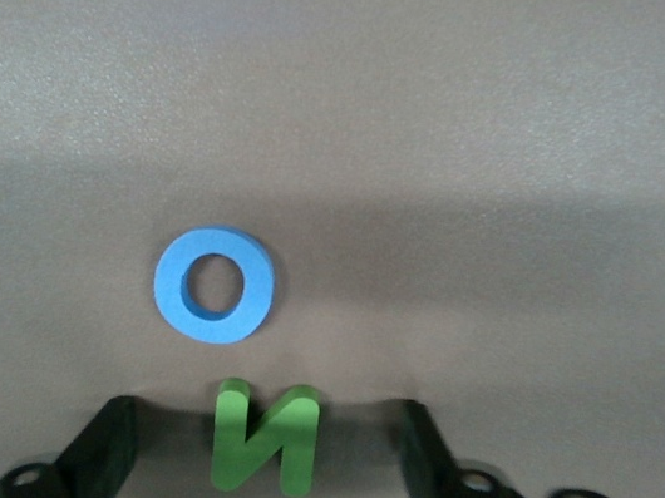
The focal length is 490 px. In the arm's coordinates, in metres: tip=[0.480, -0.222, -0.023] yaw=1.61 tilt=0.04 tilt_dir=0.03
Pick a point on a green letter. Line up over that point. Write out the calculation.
Green letter: at (287, 427)
Spot straight below the gripper: (268, 428)
Offset right in the image ≈ 0.008 m
Offset up in the image ≈ 0.014 m
Image right, in the arm's axes = (cos(yaw), sin(yaw)) = (cos(1.61), sin(1.61)) = (-0.039, 0.999)
Image up, in the arm's axes = (-sin(yaw), cos(yaw)) = (-0.999, -0.039)
Move = offset right × image right + offset up × image up = 0.008 × (-0.039, 0.999) + 0.014 × (-0.999, -0.039) = (-0.014, 0.007) m
Goal = tip + move = (0.480, -0.222) + (-0.014, 0.007) = (0.466, -0.215) m
Distance to move = √((-0.014)² + 0.007²) = 0.016 m
Lined up to begin with (within 0.02 m)? 0.016 < 0.02, so yes
